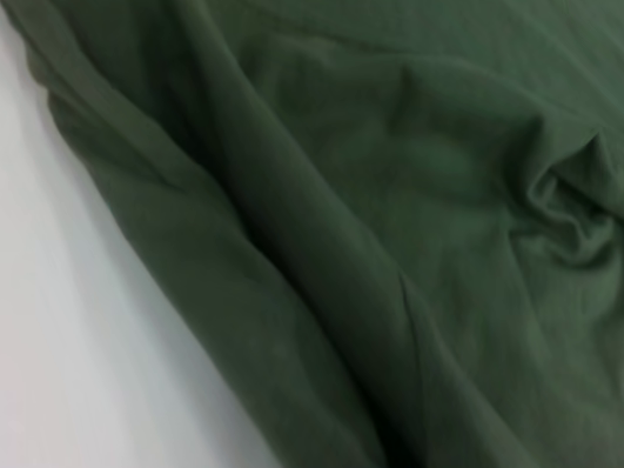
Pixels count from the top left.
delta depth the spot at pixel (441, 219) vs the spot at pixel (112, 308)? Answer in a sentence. Seen from the camera, the spot at pixel (441, 219) lies further off than the spot at pixel (112, 308) by about 8 centimetres.
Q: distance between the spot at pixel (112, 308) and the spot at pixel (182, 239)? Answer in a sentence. Measured point to point, the spot at pixel (112, 308) and the spot at pixel (182, 239) are 3 centimetres apart.
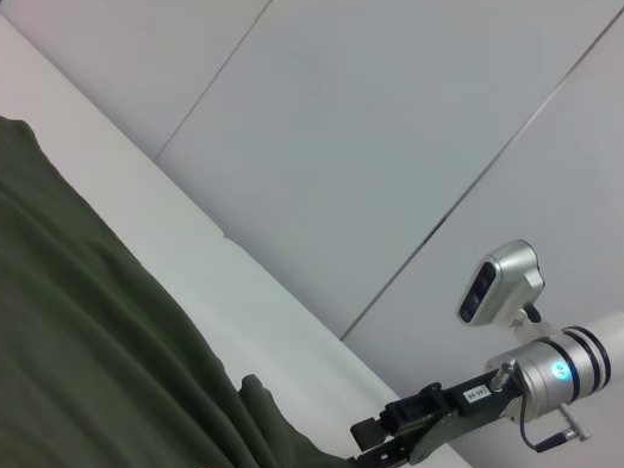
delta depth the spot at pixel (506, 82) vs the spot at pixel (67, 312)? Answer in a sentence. Seen from the camera, the spot at pixel (506, 82) lies further off than the spot at pixel (67, 312) by about 41 centimetres.
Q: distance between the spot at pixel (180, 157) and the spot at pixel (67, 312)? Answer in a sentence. Measured point to point, the spot at pixel (180, 157) and the spot at pixel (67, 312) are 58 centimetres apart.
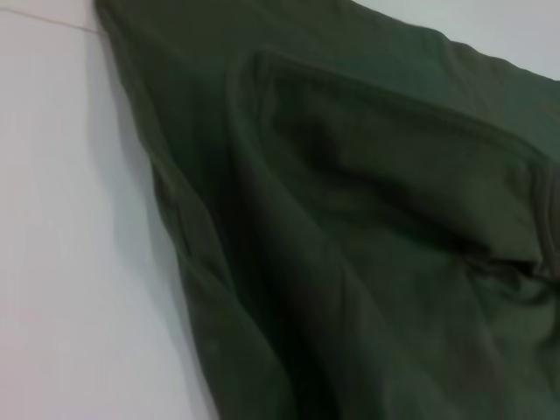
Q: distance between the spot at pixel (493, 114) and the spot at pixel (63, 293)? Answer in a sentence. Measured point to point, the spot at pixel (493, 114) and the spot at pixel (63, 293) are 38 centimetres apart.
